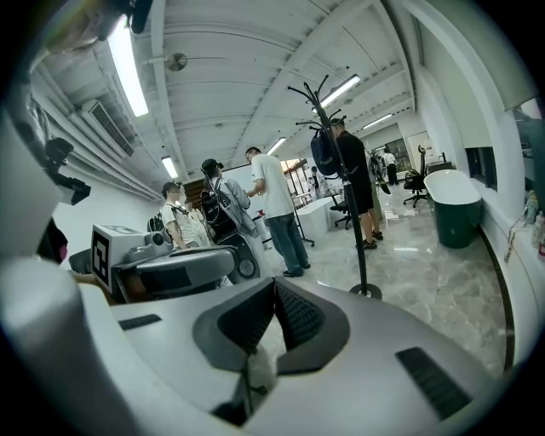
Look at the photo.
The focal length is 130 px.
Depth check: which is nearer the camera, the rack @ (351,214) or the spot at pixel (190,184)?
A: the spot at pixel (190,184) B: the rack @ (351,214)
B
What's the depth of the spot at pixel (177,161) in this frame?
A: 10 feet B: 4 feet C: 6 feet
A
Tell which is farther away: the spot at pixel (215,169) or the spot at pixel (324,261).
A: the spot at pixel (324,261) B: the spot at pixel (215,169)
A
How much distance lies between the rack @ (351,214) and the spot at pixel (324,261), point to point?
A: 4 feet B: 6 feet
A
